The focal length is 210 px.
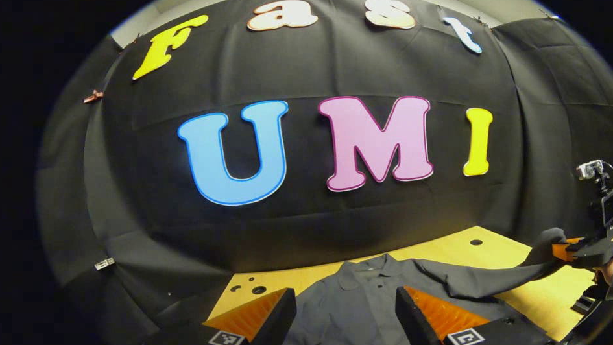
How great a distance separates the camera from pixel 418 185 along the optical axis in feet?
2.008

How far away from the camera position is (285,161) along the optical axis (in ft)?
1.928

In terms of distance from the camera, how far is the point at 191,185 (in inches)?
22.75

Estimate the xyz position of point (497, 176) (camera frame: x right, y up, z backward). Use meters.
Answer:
(0.798, 0.013, -0.603)

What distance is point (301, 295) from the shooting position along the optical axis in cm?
52.3

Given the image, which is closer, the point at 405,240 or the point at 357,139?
the point at 357,139

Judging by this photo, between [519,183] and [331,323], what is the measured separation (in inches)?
40.56

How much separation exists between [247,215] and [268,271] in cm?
28.7

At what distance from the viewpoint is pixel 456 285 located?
34.5 cm

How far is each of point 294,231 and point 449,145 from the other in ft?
2.043

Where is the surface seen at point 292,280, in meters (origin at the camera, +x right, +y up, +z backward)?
(-0.062, -0.421, -0.633)

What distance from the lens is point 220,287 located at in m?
0.676

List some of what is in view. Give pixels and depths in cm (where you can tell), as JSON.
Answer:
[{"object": "yellow table", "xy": [545, 301]}, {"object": "grey collared shirt", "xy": [351, 336], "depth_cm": 29.7}]

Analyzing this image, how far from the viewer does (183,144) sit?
0.554 meters

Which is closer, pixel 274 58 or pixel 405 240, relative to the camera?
pixel 274 58

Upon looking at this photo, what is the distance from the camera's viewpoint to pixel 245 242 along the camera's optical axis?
0.648 meters

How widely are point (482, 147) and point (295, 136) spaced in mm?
699
